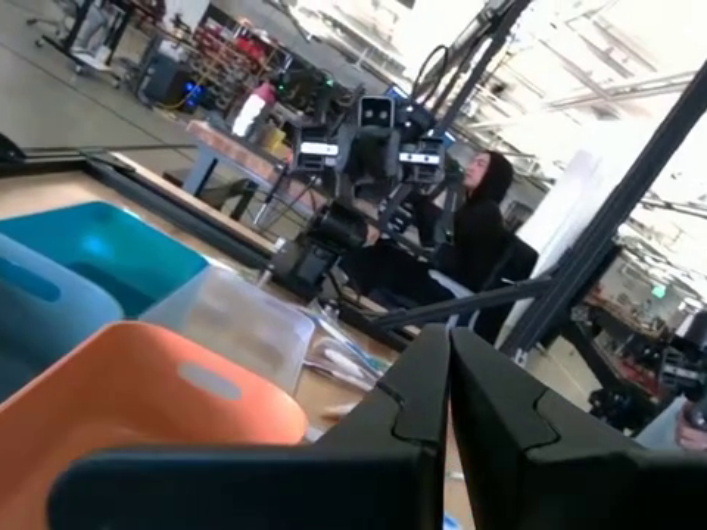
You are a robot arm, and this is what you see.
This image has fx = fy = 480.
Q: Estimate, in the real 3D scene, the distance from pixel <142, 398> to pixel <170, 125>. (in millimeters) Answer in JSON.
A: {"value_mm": 5007}
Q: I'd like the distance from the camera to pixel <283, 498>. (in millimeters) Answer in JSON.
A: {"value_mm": 36}
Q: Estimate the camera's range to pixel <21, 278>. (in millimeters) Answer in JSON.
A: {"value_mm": 342}
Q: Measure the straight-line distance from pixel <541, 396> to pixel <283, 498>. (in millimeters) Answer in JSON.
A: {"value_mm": 45}
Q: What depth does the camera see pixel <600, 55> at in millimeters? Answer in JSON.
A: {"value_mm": 3865}
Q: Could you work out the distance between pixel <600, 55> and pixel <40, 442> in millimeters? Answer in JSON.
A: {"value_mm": 4647}
